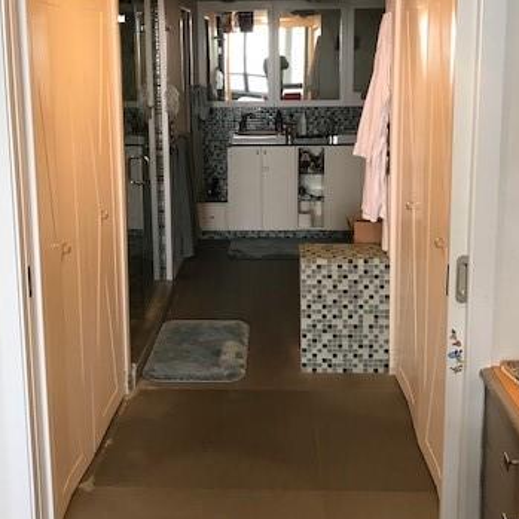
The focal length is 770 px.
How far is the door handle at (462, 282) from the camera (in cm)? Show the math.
Endpoints: (462, 255), (461, 304)
Physical size ≈ 15.0 cm
Size in the image = √((462 - 461)² + (304 - 255)²) = 49 px
Depth = focal length × physical size / size in the image = 770 × 15.0 / 49 = 235.7 cm
